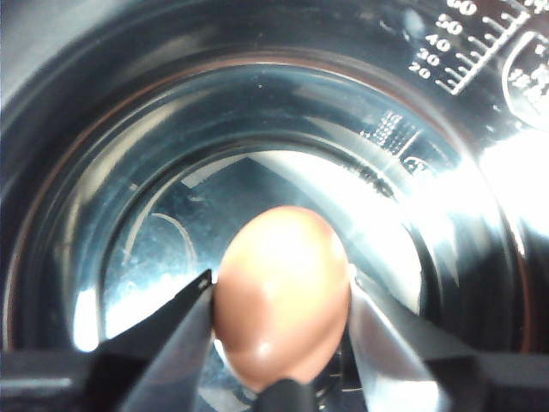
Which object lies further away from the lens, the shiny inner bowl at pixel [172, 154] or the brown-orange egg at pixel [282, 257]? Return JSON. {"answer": "shiny inner bowl"}
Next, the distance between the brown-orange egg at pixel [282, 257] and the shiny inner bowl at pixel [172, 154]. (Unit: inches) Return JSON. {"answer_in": 3.7}
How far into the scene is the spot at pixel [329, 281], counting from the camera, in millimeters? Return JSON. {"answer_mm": 115}
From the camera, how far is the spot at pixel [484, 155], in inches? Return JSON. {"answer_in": 5.4}
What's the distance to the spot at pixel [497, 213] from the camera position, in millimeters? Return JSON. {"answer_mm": 143}
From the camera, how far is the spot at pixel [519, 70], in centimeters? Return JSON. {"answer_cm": 10.8}
